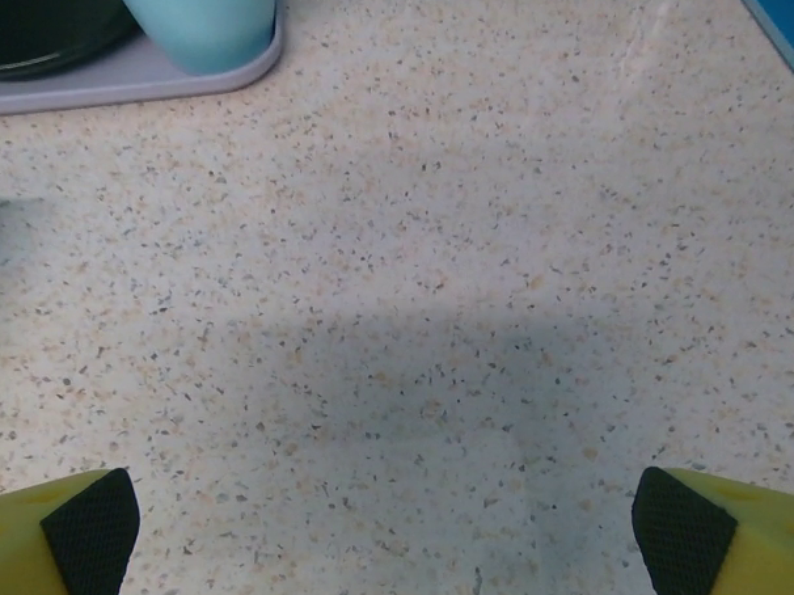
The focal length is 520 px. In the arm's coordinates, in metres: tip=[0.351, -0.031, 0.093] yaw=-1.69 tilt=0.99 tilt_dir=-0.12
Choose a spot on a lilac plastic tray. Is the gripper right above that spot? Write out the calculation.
Lilac plastic tray: at (134, 74)
Where the gripper would land: (385, 543)
Error right in the image ~ -0.129 m
Error up in the image ~ 0.225 m
Image right, in the arm's axes = (cos(yaw), sin(yaw)) = (cos(-1.69), sin(-1.69)) = (-0.119, -0.993)
Image up, in the arm's axes = (-sin(yaw), cos(yaw)) = (0.993, -0.119)
Move = error right * image right + error up * image up = -0.129 * (-0.119, -0.993) + 0.225 * (0.993, -0.119) = (0.239, 0.101) m
Target = tip + move = (0.351, -0.031) + (0.239, 0.101) = (0.590, 0.070) m
Length of the move = sqrt(0.239**2 + 0.101**2) = 0.259 m
Lined up (within 0.02 m)? 0.259 >= 0.02, so no
